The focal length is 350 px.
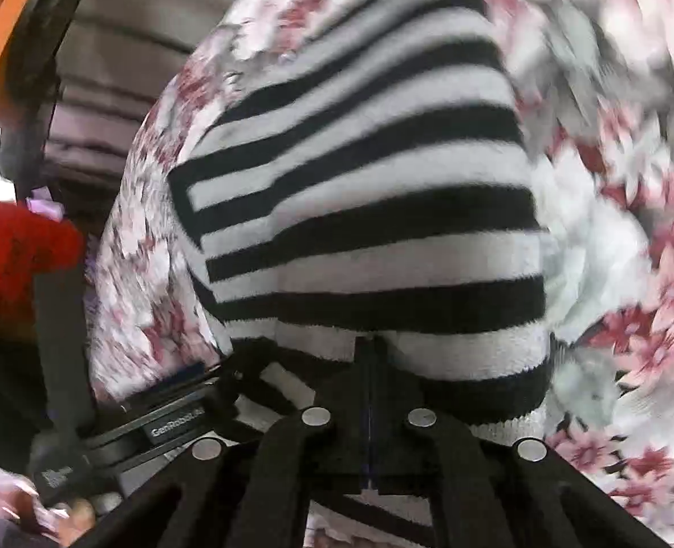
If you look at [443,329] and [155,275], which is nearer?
[443,329]

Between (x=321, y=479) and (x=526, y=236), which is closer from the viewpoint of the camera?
(x=321, y=479)

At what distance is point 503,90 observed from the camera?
0.339ft

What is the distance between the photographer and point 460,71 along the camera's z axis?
10.9 centimetres

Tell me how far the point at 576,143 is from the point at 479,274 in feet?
0.207

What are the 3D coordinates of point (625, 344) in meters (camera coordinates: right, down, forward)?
(0.096, 0.025, 0.087)

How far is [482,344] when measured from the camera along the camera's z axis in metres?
0.098

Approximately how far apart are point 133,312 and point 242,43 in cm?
35.3

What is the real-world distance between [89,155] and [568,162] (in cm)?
126.7

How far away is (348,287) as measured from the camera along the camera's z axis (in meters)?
0.137

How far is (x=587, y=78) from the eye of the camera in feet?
0.285

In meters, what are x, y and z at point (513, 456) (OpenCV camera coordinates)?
(0.040, 0.043, 0.066)

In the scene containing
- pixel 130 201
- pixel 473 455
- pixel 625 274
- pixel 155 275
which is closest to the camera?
pixel 473 455

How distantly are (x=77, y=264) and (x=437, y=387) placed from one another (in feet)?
2.862

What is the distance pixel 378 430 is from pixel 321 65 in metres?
0.183

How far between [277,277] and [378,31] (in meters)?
0.134

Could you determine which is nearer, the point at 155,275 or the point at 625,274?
the point at 625,274

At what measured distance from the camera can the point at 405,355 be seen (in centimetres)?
11.4

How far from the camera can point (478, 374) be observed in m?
0.098

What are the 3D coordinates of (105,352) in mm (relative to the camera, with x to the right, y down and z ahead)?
(-387, 132, 483)

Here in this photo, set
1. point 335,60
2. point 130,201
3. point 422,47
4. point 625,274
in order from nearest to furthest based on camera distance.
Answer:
point 625,274, point 422,47, point 335,60, point 130,201

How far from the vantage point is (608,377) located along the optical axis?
9.1 cm

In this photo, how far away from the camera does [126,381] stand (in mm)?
445
